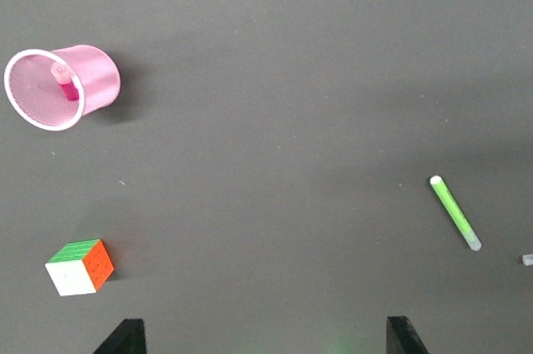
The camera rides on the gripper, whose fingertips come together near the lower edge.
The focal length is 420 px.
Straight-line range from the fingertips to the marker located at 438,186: 17 inches.
